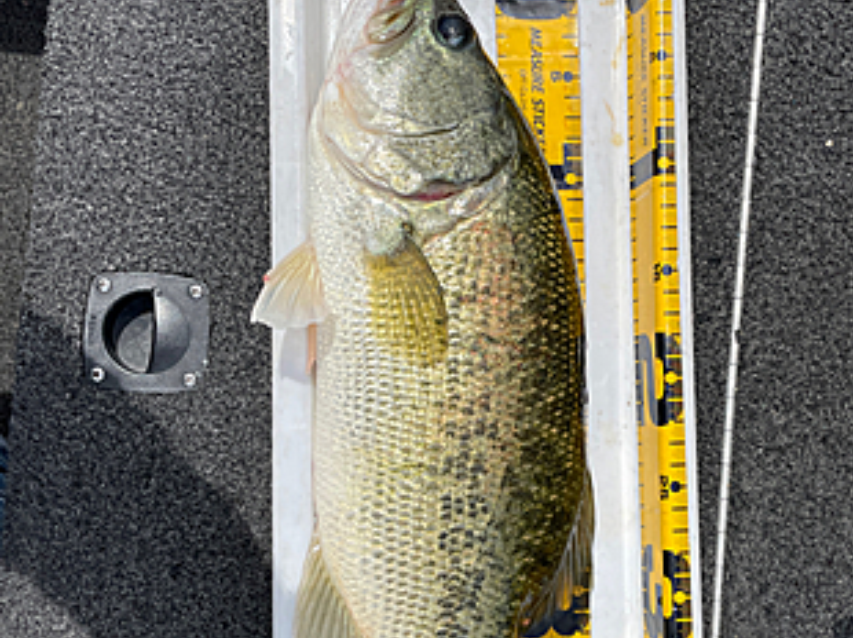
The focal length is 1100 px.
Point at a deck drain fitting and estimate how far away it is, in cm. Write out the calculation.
Pixel: (147, 334)
Edges: (83, 339), (207, 328)
Size in the image = √((207 − 83)² + (339 − 328)²) = 124 px
Physical size ≈ 6.9 cm
Depth = focal length × physical size / size in the image = 1100 × 6.9 / 124 = 61.2 cm
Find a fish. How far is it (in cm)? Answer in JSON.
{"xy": [436, 449], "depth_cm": 47.9}
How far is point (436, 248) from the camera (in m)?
0.48
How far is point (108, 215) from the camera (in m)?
0.61
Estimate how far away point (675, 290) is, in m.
0.59
